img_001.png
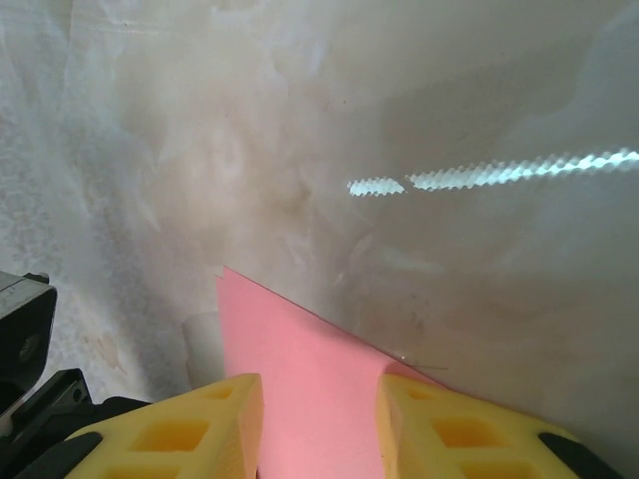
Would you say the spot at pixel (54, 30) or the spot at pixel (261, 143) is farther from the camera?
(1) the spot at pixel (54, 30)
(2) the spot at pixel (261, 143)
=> 1
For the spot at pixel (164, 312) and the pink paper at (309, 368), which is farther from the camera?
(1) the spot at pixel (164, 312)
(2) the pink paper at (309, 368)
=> 1
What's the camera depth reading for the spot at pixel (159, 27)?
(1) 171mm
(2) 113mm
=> 2
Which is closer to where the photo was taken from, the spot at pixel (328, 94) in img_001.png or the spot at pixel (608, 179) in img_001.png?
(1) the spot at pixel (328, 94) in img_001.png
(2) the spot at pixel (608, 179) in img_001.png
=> 2
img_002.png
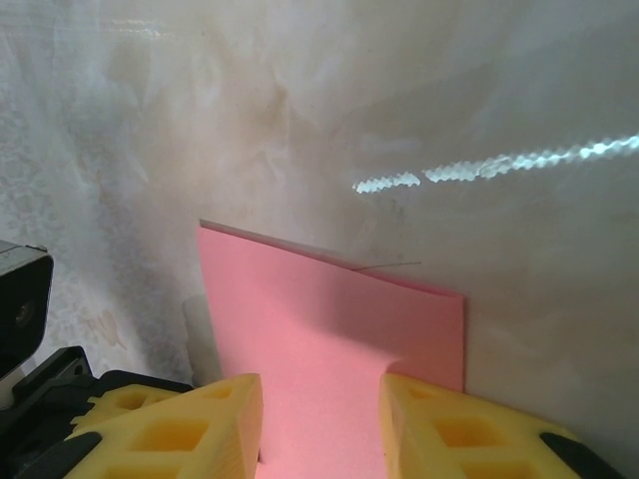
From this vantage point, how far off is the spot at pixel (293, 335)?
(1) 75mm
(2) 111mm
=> 2
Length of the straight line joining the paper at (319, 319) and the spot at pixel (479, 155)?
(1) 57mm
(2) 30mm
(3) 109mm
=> 1
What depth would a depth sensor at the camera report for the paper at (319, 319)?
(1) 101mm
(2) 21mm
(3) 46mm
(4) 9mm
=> 1
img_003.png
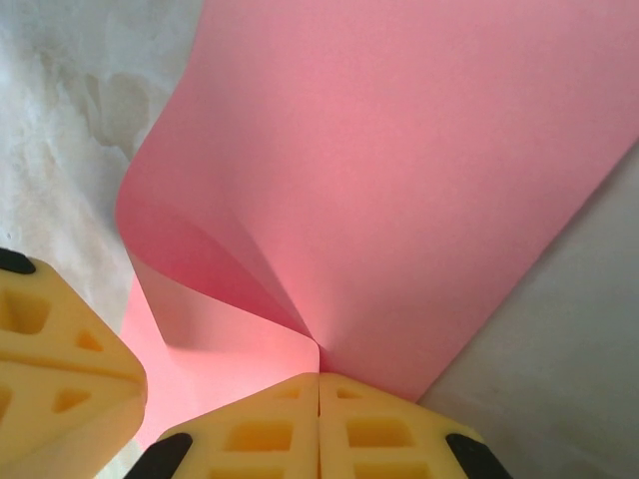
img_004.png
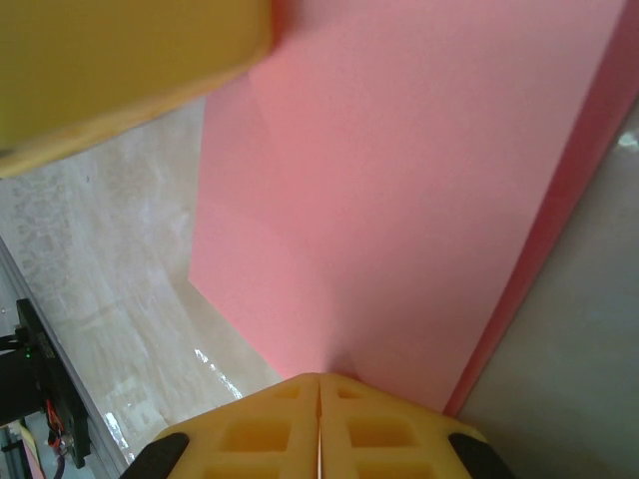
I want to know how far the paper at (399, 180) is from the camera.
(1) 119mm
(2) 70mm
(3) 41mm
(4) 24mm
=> 2
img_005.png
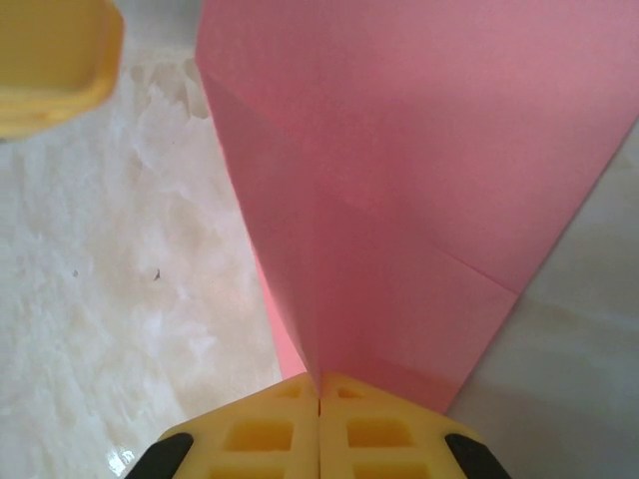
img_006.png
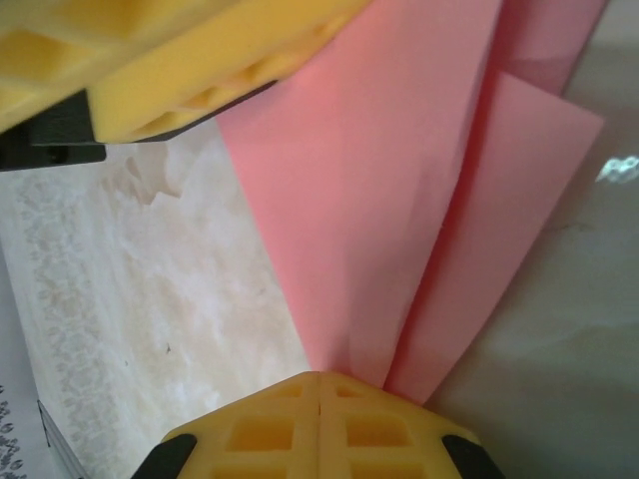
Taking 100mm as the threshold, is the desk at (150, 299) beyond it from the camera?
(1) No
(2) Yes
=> 2
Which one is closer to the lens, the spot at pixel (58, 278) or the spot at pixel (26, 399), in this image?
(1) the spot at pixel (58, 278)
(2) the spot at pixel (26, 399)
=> 1
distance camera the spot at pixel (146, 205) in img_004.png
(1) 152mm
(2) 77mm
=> 1
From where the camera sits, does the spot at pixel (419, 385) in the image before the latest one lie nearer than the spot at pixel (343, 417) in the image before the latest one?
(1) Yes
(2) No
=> 2
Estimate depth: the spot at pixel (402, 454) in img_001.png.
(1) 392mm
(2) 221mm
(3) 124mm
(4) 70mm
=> 4
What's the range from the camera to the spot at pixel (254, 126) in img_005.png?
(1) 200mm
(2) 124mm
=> 2
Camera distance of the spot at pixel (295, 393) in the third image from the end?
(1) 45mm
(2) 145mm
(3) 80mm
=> 3
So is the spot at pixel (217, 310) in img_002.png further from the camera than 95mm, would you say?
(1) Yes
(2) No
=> 1
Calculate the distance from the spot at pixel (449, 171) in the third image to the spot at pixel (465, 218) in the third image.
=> 9mm.
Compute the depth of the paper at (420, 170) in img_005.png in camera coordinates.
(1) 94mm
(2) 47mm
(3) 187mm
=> 1
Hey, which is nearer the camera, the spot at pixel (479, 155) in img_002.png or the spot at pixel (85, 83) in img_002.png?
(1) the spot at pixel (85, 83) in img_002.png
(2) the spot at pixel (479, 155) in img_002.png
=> 2
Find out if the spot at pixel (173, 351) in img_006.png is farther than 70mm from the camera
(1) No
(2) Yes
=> 2
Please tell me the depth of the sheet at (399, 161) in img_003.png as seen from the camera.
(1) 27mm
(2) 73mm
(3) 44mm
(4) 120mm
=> 2
